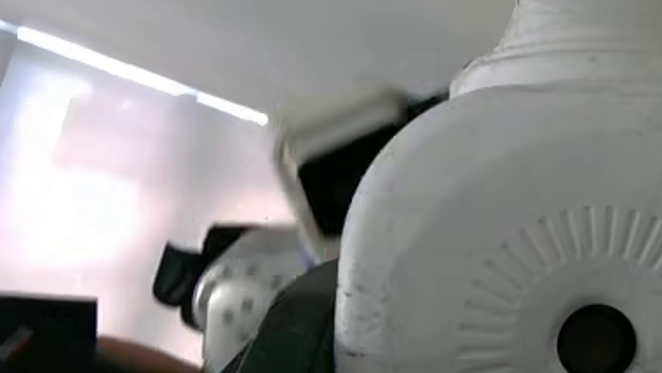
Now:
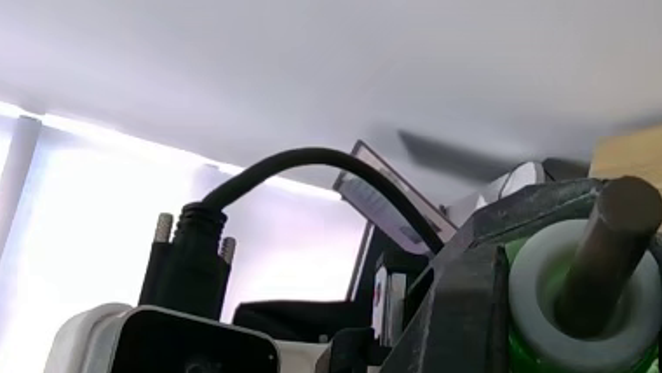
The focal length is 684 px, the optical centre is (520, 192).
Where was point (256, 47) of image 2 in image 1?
out of view
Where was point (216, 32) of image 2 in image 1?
out of view
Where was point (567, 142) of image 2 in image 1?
hidden
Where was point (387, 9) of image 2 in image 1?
out of view
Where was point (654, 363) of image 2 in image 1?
on the gripper
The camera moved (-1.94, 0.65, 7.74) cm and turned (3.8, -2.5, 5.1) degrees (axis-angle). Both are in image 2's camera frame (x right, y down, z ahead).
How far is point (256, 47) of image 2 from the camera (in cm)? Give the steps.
Same point in image 1: out of view, so can't triangulate
Depth: about 67.0 cm
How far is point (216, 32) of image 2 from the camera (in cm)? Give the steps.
Same point in image 1: out of view, so can't triangulate
Depth: about 64.5 cm
